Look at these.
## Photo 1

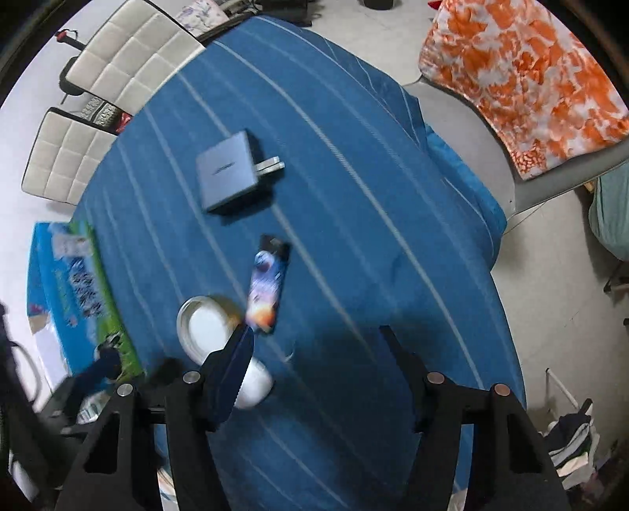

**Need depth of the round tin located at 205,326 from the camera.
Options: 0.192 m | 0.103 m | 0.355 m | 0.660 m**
0.192 m

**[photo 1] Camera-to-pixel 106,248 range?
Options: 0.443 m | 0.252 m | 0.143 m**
0.252 m

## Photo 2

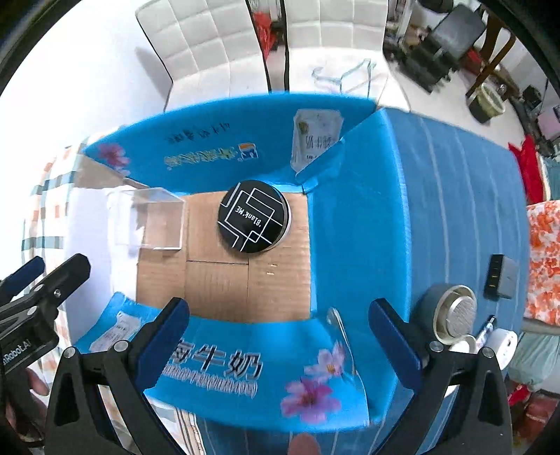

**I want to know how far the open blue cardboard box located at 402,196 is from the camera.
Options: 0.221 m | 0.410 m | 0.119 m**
0.119 m

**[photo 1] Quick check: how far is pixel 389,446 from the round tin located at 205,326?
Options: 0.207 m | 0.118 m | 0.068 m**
0.207 m

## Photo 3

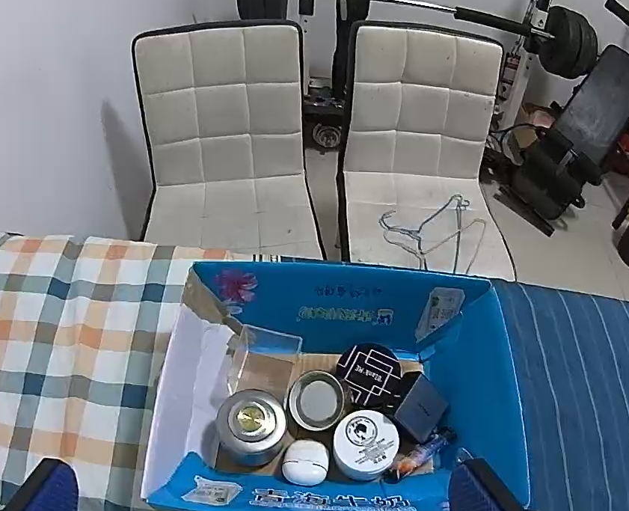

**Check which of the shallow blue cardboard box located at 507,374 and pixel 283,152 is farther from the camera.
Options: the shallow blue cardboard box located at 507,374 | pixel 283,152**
pixel 283,152

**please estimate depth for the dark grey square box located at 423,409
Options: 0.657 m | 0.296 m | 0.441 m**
0.441 m

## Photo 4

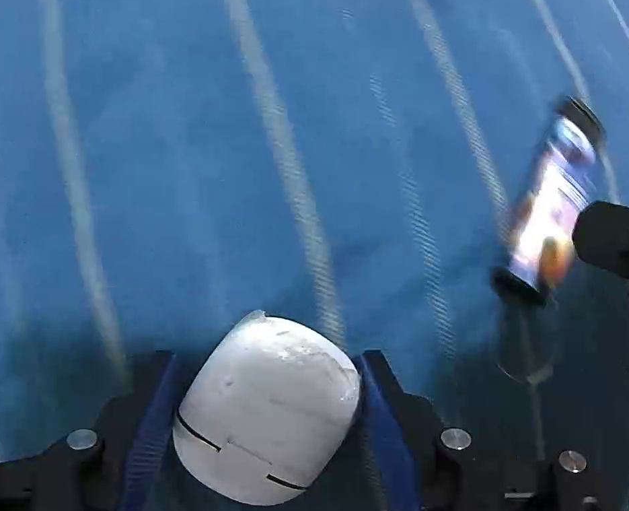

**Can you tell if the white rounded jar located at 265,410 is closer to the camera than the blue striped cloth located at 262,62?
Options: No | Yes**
Yes

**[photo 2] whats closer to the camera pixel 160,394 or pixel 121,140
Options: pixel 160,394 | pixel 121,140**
pixel 160,394

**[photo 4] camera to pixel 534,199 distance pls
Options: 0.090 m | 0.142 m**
0.142 m

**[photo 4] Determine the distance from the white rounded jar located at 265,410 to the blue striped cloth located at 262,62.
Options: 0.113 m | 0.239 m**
0.113 m

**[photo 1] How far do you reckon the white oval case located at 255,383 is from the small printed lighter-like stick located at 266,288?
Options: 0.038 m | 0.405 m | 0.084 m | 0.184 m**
0.084 m

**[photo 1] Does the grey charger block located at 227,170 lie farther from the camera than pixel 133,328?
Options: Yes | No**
No

